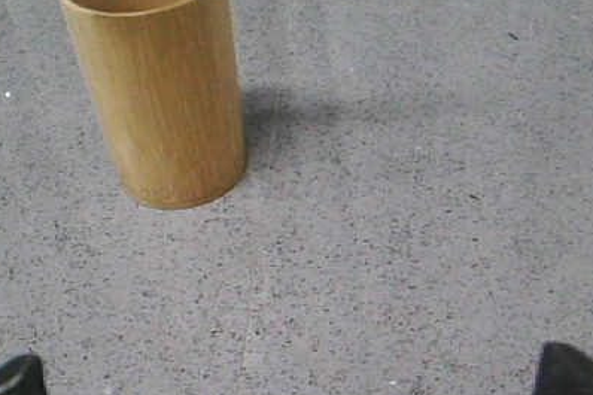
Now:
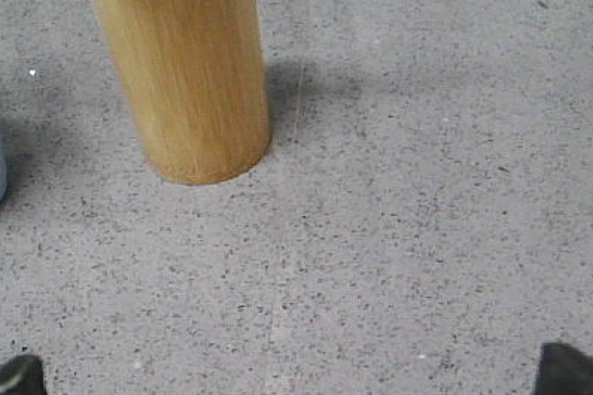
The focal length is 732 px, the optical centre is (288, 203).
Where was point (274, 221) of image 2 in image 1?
[248, 246]
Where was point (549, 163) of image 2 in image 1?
[518, 191]
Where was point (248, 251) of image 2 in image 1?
[221, 276]
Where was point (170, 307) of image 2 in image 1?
[142, 333]
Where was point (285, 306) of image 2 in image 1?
[258, 331]
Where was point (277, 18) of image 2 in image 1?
[254, 45]
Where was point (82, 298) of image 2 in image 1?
[53, 323]
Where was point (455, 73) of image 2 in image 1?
[427, 102]
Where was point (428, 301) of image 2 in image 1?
[399, 328]
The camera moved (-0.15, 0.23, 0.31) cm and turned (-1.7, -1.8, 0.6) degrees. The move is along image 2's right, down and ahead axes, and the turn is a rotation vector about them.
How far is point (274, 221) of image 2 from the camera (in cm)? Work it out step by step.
Match in image 1: (248, 246)
Lens distortion: small
With the camera's turn undone = (248, 246) rotated by (1.7, 1.8, -0.6) degrees = (271, 224)
Parallax in x = 271 - 274 = -3 px, too small to triangulate
Depth: about 40.3 cm
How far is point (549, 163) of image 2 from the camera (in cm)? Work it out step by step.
Match in image 1: (518, 191)
Lens distortion: small
With the camera's turn undone = (518, 191) rotated by (1.7, 1.8, -0.6) degrees = (544, 166)
Parallax in x = 544 - 549 = -5 px, too small to triangulate
Depth: about 41.9 cm
